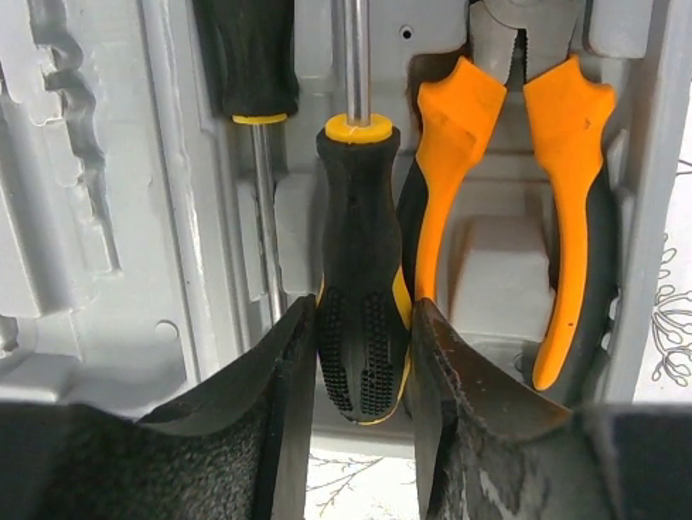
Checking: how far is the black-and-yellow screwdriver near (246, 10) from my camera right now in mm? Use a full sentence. The black-and-yellow screwdriver near (246, 10) is at a depth of 129mm.
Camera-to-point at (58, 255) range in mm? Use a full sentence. Judging by eye, the point at (58, 255) is 183mm from the camera.
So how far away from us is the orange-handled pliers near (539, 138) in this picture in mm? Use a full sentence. The camera is separated from the orange-handled pliers near (539, 138) by 127mm.
